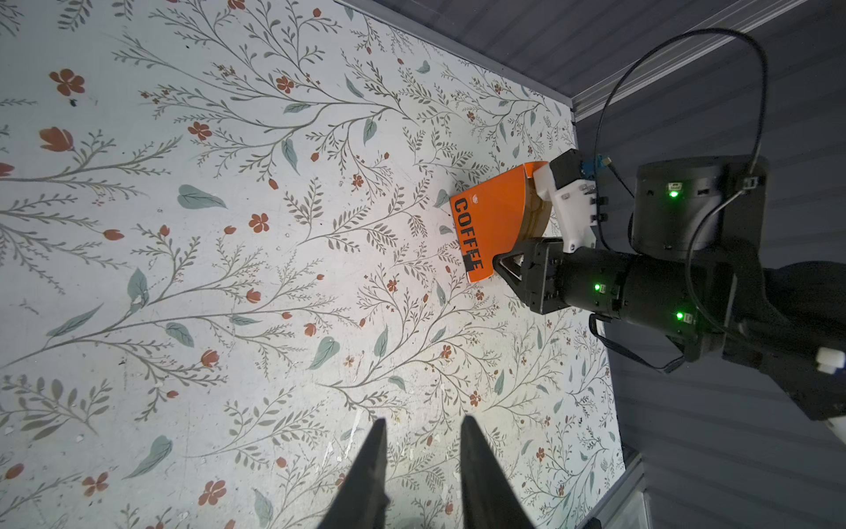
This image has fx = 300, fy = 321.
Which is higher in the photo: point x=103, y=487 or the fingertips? the fingertips
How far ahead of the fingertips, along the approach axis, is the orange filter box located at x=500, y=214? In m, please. 0.27 m
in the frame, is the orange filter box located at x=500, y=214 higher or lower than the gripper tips higher
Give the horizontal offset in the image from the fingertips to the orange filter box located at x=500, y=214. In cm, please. 9 cm right
